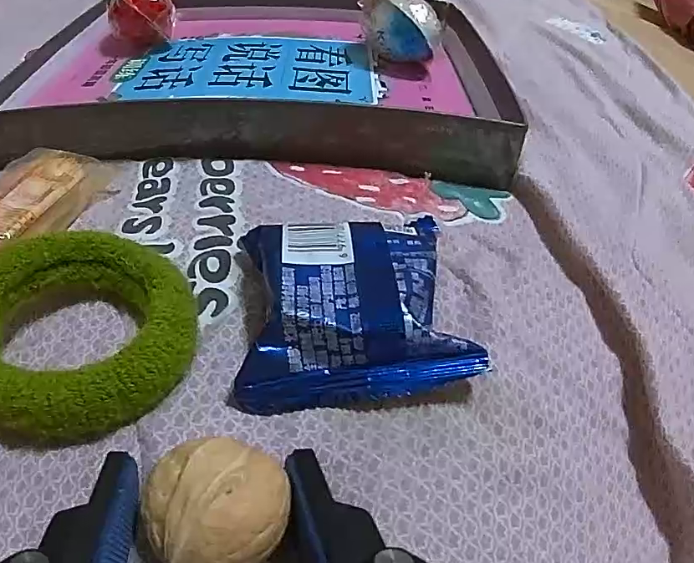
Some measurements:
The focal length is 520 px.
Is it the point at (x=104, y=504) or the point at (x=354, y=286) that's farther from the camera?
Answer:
The point at (x=354, y=286).
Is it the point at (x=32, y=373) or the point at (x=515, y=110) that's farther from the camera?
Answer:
The point at (x=515, y=110).
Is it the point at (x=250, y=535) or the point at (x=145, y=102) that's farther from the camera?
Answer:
The point at (x=145, y=102).
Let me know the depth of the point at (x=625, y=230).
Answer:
22.4 cm.
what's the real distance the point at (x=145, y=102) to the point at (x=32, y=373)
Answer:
15.9 cm.
